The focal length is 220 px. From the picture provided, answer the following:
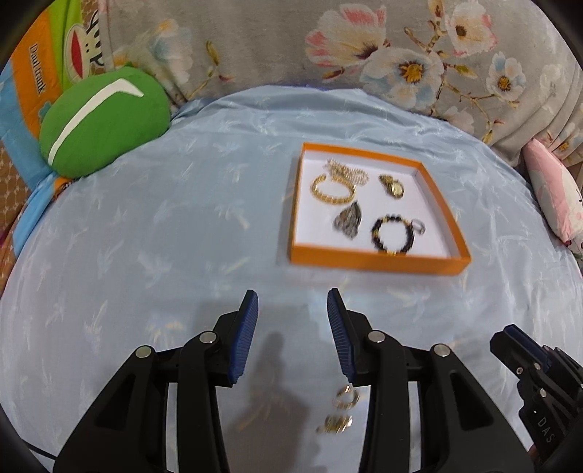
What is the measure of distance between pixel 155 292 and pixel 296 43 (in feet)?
1.74

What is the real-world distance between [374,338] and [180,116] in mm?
642

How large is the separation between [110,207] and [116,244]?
0.09m

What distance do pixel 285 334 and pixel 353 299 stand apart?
0.230 ft

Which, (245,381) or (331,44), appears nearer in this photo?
(245,381)

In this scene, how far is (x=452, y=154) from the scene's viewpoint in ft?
1.28

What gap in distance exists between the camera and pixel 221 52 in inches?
14.52

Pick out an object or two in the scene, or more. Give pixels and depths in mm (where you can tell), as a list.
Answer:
- pink pillow [554, 197]
- silver watch [348, 220]: 249 mm
- green cushion [106, 120]
- orange tray [379, 260]: 200 mm
- gold bangle [330, 200]

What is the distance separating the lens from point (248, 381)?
142mm

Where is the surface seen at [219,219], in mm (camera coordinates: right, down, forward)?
(-84, -19, 254)

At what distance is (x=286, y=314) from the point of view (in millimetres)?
181

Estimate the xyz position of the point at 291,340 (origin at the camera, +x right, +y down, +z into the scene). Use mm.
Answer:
(0, 84, 167)

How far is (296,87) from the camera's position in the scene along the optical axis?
1.432ft

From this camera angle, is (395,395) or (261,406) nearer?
(395,395)

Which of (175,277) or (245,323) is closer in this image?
(245,323)

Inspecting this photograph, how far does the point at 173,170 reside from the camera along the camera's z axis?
32.0cm

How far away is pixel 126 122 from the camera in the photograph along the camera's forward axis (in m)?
0.34

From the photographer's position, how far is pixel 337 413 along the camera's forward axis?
127 mm
